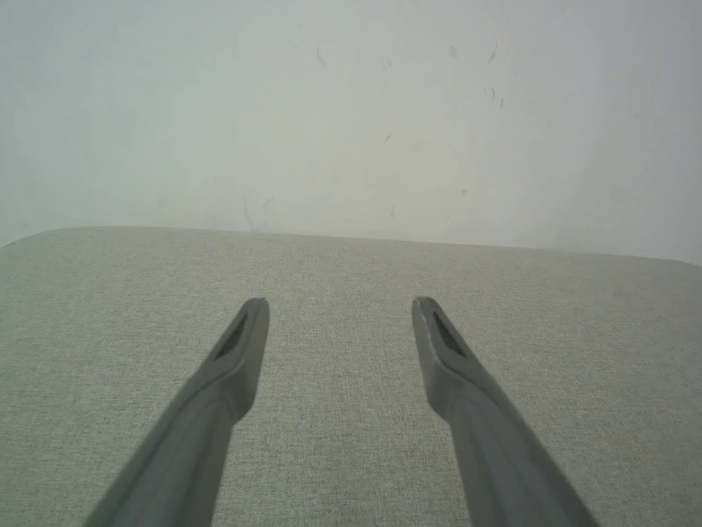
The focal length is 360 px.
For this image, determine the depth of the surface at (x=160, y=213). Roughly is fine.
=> Approximately 641 millimeters.
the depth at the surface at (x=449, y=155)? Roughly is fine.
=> Approximately 629 millimeters.
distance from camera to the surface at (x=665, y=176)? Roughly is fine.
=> Approximately 681 millimeters.
